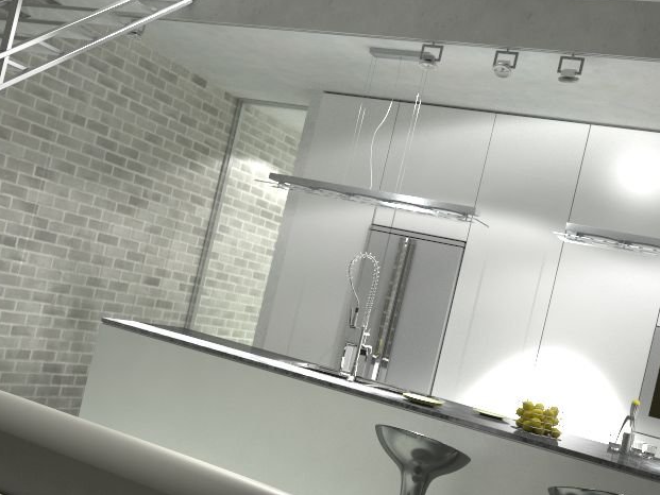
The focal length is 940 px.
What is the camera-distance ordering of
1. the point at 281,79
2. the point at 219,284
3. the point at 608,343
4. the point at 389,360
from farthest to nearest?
the point at 219,284 > the point at 281,79 > the point at 389,360 > the point at 608,343

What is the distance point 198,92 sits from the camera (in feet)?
26.4

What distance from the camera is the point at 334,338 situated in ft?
23.4

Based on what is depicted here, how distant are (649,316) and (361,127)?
8.32 feet

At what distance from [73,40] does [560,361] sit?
4.04 meters

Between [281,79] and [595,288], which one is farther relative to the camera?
[281,79]

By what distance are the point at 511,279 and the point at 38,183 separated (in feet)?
11.1

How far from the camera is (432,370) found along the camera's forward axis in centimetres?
673

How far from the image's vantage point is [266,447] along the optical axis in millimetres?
5126

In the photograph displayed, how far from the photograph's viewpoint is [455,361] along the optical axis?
6.71 m

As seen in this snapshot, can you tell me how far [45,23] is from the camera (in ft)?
18.0

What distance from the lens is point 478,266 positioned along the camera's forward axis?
266 inches

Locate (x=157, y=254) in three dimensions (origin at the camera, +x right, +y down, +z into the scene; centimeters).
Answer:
(-146, 6, 794)

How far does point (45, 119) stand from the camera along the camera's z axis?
6522 millimetres

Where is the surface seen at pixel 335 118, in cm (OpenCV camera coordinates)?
(4, -101, 741)

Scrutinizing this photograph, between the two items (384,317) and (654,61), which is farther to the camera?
(384,317)

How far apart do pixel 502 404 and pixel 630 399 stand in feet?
2.78

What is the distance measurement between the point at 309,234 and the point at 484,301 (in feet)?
4.90

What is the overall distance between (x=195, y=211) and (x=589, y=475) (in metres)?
4.79

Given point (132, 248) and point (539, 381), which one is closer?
point (539, 381)

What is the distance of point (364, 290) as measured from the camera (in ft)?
23.1

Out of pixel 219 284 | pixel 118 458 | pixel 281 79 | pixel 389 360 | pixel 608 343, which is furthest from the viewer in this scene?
pixel 219 284

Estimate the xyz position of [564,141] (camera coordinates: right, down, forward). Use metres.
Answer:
(1.62, -0.73, 6.62)
